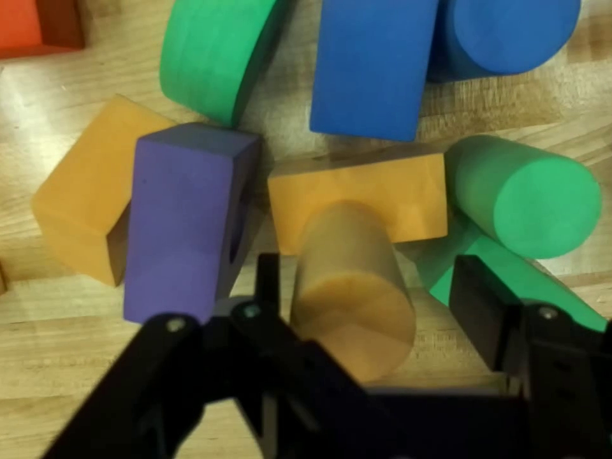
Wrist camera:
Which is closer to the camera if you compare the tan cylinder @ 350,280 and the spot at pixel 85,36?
It's the tan cylinder @ 350,280.
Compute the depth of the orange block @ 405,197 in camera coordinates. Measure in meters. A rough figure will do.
Somewhere near 0.20 meters.
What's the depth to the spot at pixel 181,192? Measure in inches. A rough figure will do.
Looks like 7 inches.
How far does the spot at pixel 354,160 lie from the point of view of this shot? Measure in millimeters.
Depth: 216 millimeters.
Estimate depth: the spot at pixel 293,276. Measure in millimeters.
I'd say 255 millimeters.
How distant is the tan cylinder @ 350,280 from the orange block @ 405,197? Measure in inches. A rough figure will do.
I'd say 3 inches.
